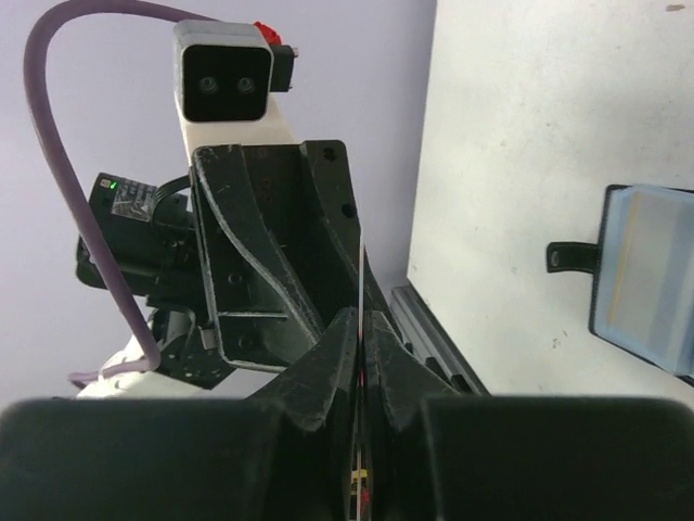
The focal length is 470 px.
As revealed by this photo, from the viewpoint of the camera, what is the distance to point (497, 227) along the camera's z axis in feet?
1.501

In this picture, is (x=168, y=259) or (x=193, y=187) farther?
(x=168, y=259)

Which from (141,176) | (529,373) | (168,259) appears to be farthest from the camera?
(141,176)

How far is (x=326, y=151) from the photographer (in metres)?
0.241

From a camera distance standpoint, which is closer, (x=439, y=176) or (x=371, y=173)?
(x=439, y=176)

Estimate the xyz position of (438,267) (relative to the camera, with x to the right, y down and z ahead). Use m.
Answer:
(0.120, 0.009, 0.611)

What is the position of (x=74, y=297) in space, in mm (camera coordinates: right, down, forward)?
(-398, 55, 703)

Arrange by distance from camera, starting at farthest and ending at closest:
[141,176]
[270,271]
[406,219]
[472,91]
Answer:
[406,219], [141,176], [472,91], [270,271]

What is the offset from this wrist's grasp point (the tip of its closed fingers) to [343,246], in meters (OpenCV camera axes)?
(-0.006, -0.024, 0.061)

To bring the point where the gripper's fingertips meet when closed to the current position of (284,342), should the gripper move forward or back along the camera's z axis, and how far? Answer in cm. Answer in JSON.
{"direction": "forward", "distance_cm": 5.2}

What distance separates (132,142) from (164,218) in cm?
42.9

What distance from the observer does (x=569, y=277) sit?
0.348 metres

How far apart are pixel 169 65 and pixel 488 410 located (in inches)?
27.18

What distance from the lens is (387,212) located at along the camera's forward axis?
74.9 cm

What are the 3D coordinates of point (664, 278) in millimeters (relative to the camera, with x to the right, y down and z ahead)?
(176, 10, 250)

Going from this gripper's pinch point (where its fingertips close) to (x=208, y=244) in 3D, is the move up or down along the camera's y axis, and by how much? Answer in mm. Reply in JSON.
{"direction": "up", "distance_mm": 25}

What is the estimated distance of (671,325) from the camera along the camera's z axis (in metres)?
0.244

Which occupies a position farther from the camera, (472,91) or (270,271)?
(472,91)

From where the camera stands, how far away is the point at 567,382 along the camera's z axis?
1.157ft

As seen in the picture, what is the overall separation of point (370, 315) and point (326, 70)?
1.953ft

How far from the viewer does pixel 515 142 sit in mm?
421

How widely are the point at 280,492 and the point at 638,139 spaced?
32.0 centimetres

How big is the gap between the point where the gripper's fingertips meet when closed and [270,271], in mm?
57

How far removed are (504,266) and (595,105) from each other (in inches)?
6.81

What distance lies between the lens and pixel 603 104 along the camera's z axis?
311mm

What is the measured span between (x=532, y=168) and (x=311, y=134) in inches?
14.75

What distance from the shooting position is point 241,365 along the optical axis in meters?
0.218
